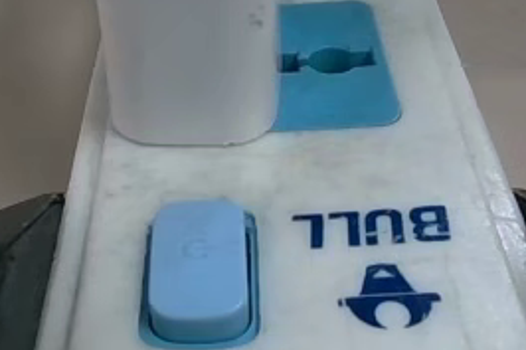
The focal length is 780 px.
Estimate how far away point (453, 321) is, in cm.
8.1
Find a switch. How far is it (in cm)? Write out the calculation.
Position in the image: (198, 267)
Edge pixels: (145, 273), (256, 273)
Size in pixels = 256 − 145 = 111 px
Physical size ≈ 1.2 cm
Distance = focal length × physical size ÷ size in pixels = 780 × 1.2 ÷ 111 = 8.4 cm
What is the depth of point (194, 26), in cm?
9.1
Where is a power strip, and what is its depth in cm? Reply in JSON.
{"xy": [406, 252], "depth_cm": 8.8}
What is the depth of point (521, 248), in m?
0.087
